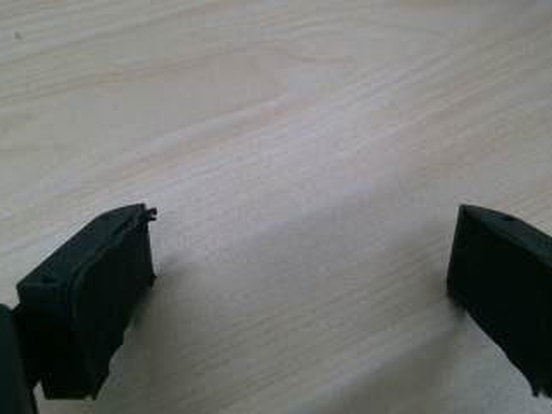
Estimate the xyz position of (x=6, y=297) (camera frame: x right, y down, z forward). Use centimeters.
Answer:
(-7.3, 2.4, 9.9)

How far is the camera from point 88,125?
127 mm

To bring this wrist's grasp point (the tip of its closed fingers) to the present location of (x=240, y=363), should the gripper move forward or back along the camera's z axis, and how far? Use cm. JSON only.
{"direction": "back", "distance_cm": 2.1}

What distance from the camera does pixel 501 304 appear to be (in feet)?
0.234

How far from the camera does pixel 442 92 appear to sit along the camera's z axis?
0.136 metres

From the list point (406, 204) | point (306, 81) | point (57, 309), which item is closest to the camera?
point (57, 309)

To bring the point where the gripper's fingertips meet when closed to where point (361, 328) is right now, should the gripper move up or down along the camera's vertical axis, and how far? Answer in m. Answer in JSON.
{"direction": "down", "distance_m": 0.024}

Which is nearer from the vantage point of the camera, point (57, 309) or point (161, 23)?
point (57, 309)

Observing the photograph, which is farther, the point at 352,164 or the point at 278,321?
the point at 352,164

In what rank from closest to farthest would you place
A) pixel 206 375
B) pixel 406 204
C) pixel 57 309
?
pixel 57 309 → pixel 206 375 → pixel 406 204

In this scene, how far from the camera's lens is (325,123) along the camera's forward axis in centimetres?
12.8

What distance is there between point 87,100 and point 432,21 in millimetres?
138

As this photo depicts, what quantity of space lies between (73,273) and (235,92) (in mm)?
90

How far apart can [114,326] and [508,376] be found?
3.65 inches

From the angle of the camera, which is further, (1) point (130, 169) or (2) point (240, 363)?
(1) point (130, 169)

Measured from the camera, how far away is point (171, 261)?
0.342ft

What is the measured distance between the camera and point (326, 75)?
0.139 meters

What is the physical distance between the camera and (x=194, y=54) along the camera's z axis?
0.143 m

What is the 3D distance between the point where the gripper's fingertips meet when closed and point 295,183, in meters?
0.015

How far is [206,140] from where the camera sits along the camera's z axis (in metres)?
0.124

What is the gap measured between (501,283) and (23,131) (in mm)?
145

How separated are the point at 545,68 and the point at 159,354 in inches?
6.53

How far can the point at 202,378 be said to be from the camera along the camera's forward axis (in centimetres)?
9.1

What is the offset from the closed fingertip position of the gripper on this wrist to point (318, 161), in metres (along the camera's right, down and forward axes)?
(0.007, -0.022, 0.007)

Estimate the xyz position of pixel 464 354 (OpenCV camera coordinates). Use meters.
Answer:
(0.047, 0.037, 0.094)

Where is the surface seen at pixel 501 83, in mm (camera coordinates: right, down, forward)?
(82, -45, 138)
